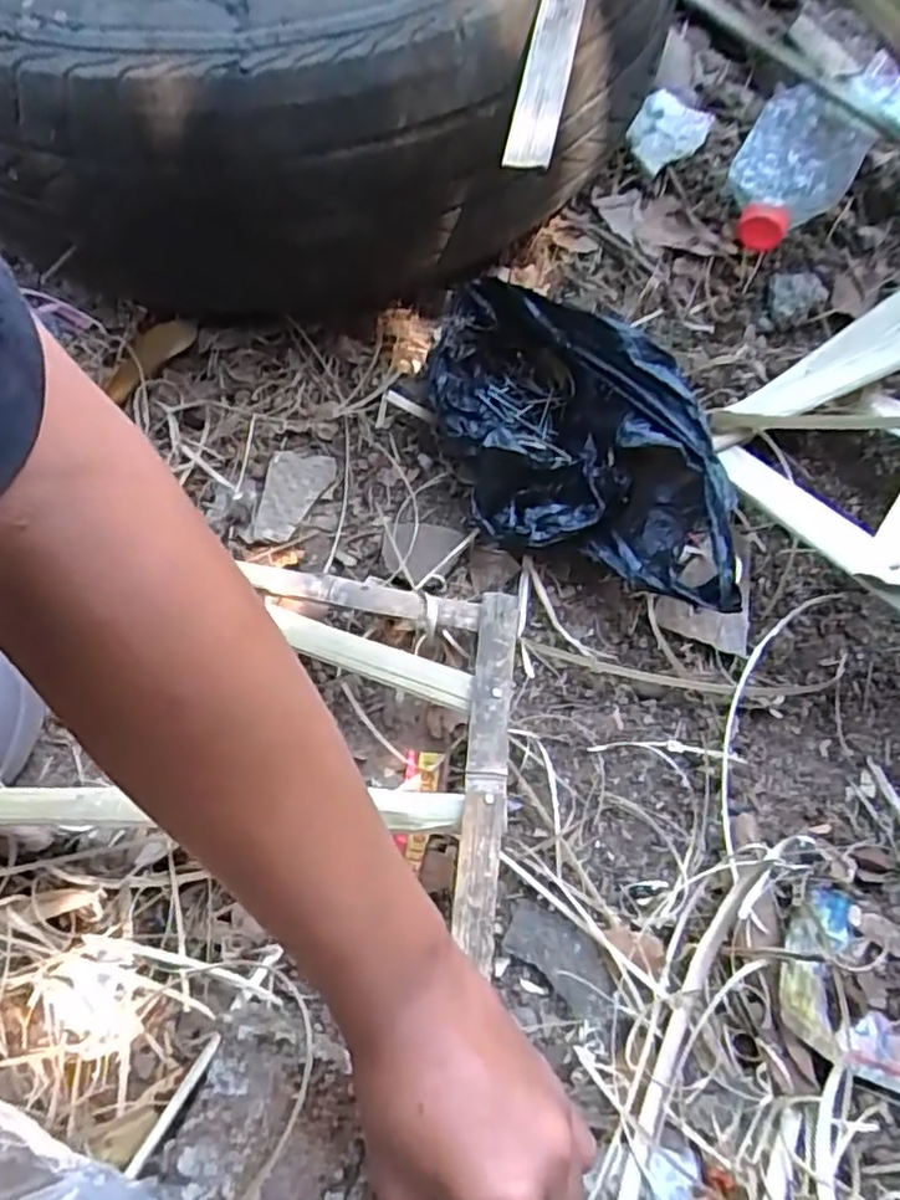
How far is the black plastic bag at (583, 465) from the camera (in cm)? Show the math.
Edge pixels: (426, 386), (736, 499)
True size: about 21.1 cm
Size in pixels = sqrt((736 - 426)^2 + (499 - 386)^2) = 330 px
Focal length: about 750 px
Depth = focal length * true size / size in pixels = 750 * 21.1 / 330 = 48.0 cm
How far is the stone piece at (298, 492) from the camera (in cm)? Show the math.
Edge pixels: (307, 455), (278, 543)
True size: about 6.2 cm
Size in pixels = sqrt((307 - 278)^2 + (543 - 455)^2) = 93 px
Depth = focal length * true size / size in pixels = 750 * 6.2 / 93 = 50.0 cm
